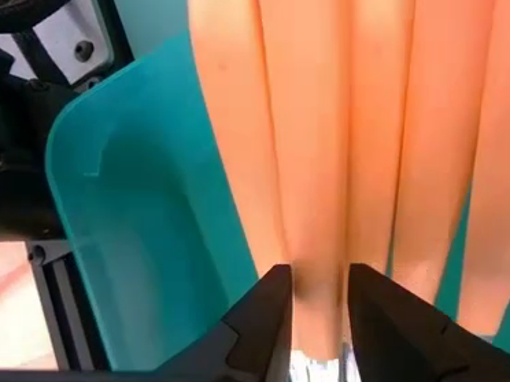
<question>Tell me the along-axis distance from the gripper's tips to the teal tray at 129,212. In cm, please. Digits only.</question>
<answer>6.4</answer>
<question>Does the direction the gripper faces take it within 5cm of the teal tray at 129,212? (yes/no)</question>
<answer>No.</answer>
